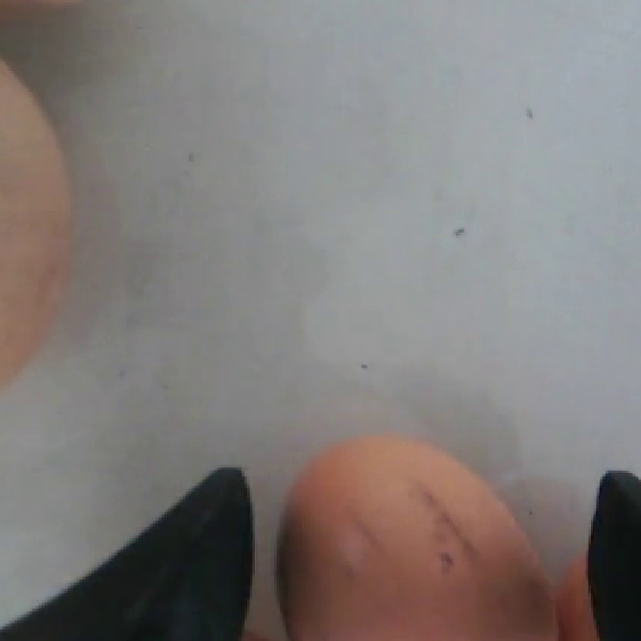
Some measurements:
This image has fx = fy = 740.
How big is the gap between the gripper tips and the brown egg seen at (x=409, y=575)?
0.013m

